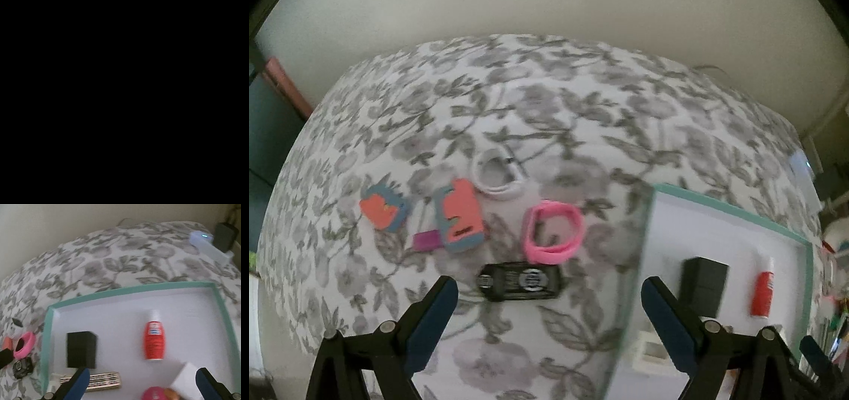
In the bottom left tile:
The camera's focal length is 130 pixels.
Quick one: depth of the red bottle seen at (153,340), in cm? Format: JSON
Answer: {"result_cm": 15.9}
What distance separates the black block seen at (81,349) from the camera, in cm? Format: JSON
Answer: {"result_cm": 16.5}
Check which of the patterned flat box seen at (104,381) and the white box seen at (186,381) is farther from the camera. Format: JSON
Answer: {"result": "patterned flat box"}
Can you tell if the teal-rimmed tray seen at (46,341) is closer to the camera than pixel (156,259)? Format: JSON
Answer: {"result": true}
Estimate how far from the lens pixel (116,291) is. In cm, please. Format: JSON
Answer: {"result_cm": 20.6}
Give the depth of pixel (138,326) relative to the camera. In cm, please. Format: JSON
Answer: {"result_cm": 19.3}
